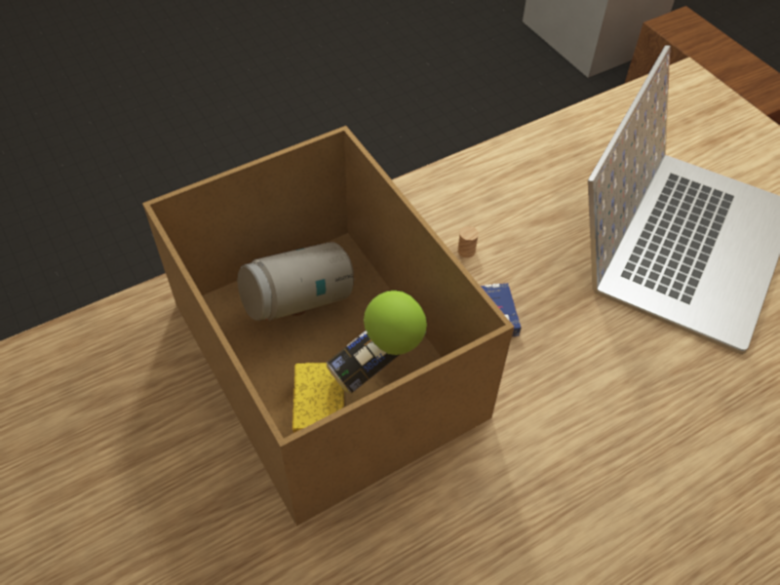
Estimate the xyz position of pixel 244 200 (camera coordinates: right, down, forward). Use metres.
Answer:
(-0.204, -0.129, 1.121)

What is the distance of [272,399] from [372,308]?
9.13 inches

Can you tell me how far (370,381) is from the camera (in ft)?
3.71

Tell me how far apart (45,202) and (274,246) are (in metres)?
1.62

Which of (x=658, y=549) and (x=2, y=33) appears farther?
(x=2, y=33)

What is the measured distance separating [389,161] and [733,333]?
1666 millimetres

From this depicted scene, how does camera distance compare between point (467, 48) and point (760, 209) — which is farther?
point (467, 48)

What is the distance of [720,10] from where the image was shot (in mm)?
3253

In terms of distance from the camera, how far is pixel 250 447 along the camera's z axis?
1070 millimetres

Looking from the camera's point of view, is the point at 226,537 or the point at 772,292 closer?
the point at 226,537

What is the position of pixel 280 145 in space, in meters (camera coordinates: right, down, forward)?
(-0.372, -0.498, 2.724)

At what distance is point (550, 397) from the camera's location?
3.688 ft

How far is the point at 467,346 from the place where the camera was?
35.81 inches

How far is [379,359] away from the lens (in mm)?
1041

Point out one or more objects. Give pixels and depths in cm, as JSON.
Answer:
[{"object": "laptop", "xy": [679, 230], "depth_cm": 130.1}]

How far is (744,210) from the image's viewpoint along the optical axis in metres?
1.33

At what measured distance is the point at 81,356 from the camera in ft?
3.78

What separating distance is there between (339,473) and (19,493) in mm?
421
